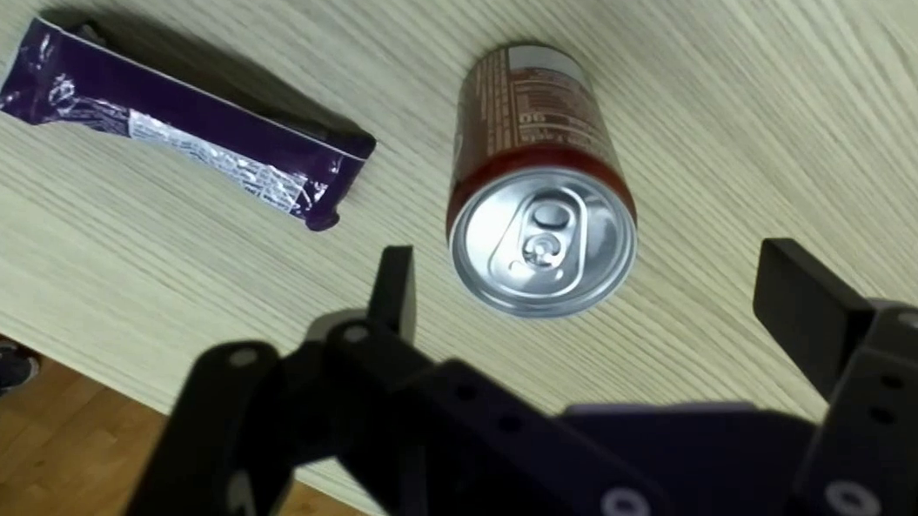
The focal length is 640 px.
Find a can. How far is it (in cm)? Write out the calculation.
Pixel: (540, 212)
Opposite edges: (453, 178), (625, 183)
Span in pixels = sqrt((625 - 453)**2 + (183 - 178)**2) = 172 px
Real span ~ 5.0 cm
Distance from the camera = focal length * real span / span in pixels = 640 * 5.0 / 172 = 18.6 cm
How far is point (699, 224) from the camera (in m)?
0.299
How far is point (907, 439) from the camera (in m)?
0.083
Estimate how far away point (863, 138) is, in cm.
27.4
